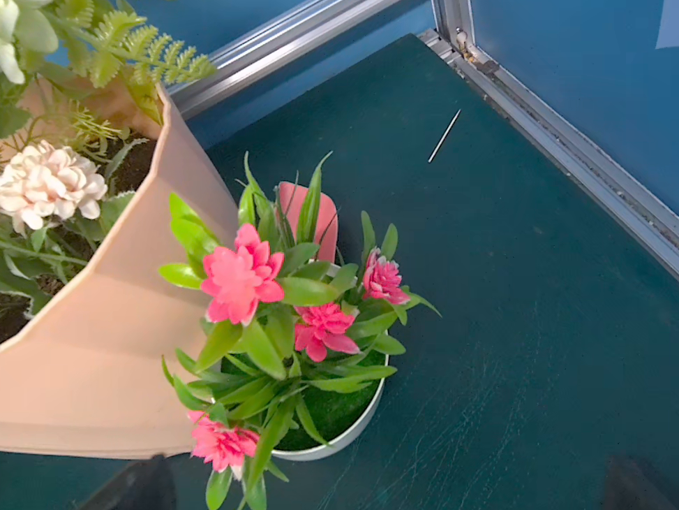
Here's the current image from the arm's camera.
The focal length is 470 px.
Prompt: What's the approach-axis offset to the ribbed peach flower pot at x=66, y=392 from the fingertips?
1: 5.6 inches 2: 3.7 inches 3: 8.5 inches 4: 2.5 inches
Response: 2

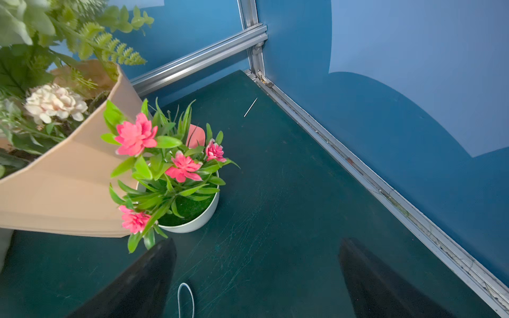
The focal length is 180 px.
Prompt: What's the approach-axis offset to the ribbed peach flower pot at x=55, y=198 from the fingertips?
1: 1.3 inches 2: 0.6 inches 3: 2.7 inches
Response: 3

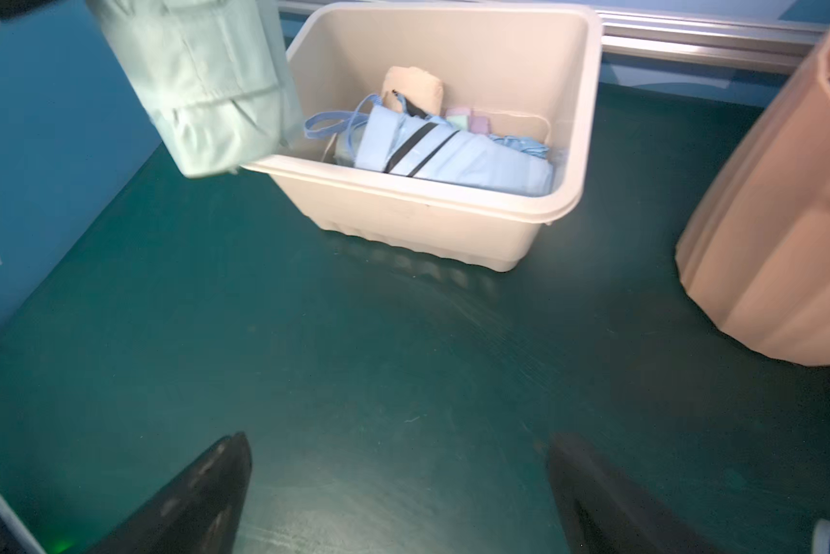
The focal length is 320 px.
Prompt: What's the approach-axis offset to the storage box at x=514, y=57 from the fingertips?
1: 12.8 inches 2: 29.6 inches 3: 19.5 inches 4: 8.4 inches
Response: 1

